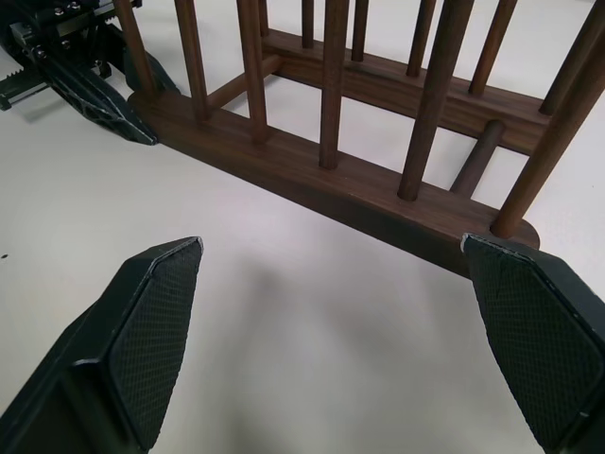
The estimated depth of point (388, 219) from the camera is 6.1 inches.
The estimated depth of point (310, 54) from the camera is 9.7 inches.
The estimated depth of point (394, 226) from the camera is 6.1 inches.
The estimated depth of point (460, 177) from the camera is 7.0 inches.
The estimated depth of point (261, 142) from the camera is 7.3 inches.
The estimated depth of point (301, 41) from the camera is 10.2 inches.
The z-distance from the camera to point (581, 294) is 2.6 inches.
